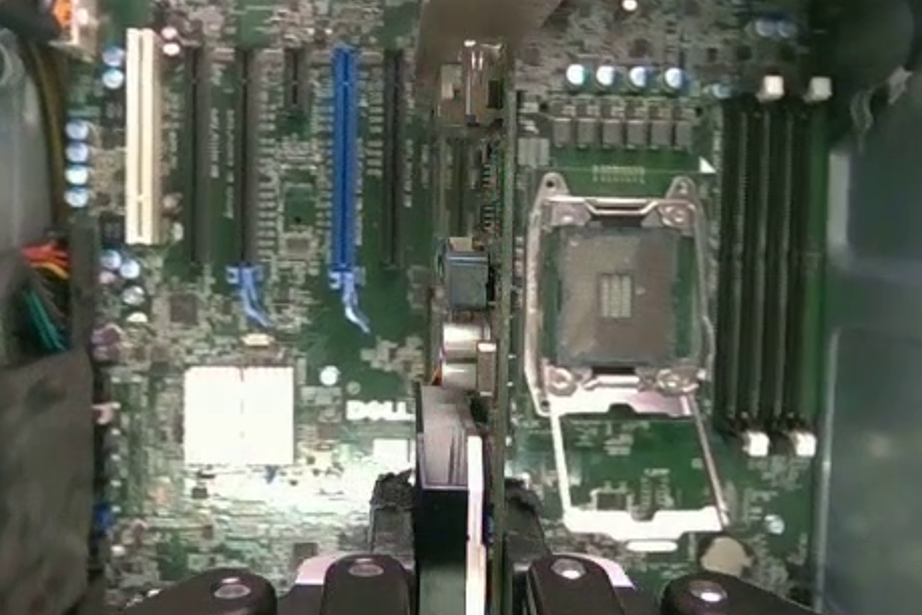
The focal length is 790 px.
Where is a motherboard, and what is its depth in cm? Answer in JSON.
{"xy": [276, 278], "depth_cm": 33.1}
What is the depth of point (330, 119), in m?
0.328
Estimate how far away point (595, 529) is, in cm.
29.0
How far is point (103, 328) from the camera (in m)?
0.325
